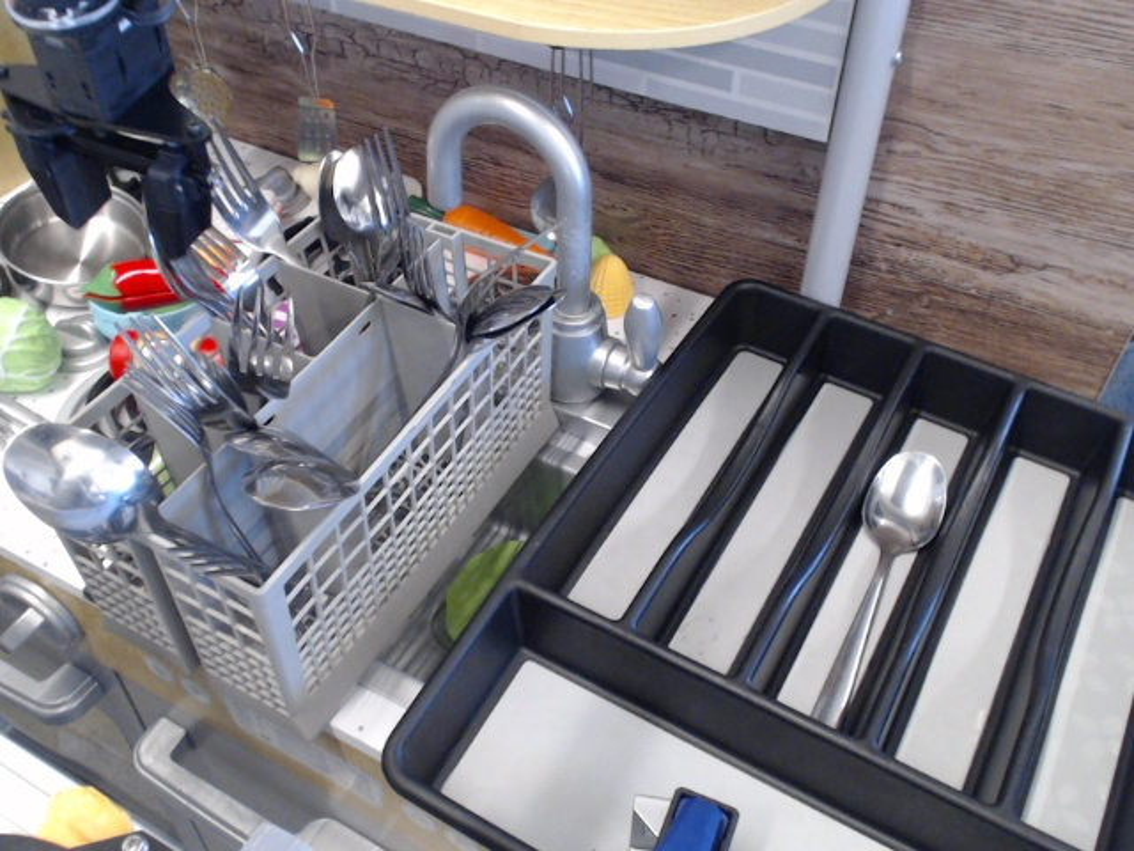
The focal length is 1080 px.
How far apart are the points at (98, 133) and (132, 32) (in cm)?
5.0
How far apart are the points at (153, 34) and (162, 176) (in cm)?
5.7
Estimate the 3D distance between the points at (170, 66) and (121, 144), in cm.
3.9
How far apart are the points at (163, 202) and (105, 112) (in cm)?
4.0
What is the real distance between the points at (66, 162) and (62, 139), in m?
0.02
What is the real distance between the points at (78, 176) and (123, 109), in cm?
6.1
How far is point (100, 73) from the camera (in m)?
0.41
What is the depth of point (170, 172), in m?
0.43
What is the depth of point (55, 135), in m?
0.45
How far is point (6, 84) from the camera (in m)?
0.44
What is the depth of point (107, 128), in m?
0.43
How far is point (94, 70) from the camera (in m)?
0.41
